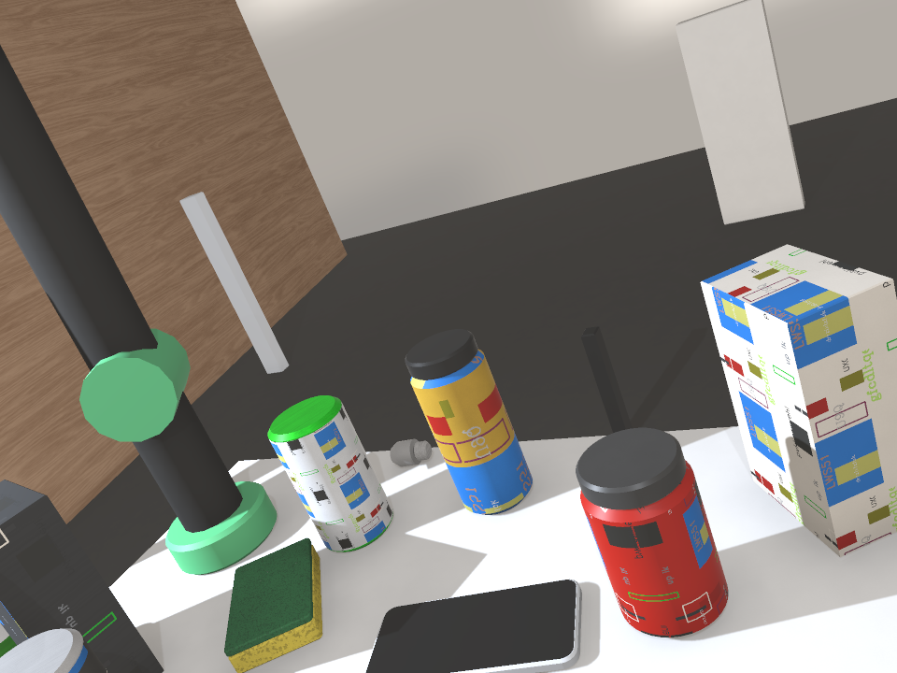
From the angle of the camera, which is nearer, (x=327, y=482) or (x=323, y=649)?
(x=323, y=649)

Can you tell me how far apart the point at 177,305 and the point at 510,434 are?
11.695 feet

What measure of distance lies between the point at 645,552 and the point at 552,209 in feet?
14.20

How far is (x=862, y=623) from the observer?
1.362 feet

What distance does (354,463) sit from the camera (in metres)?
0.64

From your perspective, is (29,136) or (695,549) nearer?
(695,549)

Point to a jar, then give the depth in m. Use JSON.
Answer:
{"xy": [469, 422], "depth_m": 0.588}

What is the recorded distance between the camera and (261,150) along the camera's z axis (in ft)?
15.92

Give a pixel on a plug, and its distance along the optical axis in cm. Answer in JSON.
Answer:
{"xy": [410, 452], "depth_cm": 73.5}

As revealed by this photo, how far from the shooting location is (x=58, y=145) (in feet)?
11.18

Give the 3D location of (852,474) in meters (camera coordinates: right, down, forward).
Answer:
(0.232, 0.079, 0.442)

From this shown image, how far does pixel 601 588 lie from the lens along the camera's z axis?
50.9cm

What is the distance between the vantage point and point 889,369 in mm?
424

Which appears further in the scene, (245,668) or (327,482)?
(327,482)

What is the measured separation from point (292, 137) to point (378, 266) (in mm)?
1135

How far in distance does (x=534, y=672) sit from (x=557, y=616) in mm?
39

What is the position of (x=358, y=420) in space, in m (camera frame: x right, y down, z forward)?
(-0.342, 0.317, 2.924)

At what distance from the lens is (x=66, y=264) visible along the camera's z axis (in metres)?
0.62

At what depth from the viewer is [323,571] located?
0.64 metres
